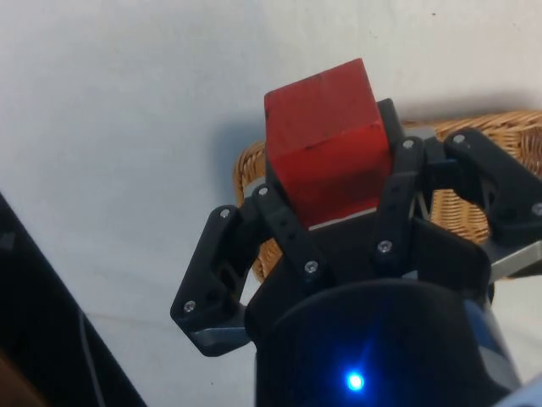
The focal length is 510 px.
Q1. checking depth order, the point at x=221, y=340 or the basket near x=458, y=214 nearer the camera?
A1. The point at x=221, y=340.

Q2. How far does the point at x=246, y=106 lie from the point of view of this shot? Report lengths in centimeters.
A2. 47.3 cm.

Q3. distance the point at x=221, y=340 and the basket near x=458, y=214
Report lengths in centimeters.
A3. 43.9 cm.

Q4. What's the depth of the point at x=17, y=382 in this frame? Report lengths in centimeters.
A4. 86.0 cm.

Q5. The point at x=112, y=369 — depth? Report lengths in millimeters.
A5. 785 mm.

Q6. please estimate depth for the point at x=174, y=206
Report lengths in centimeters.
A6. 55.7 cm.

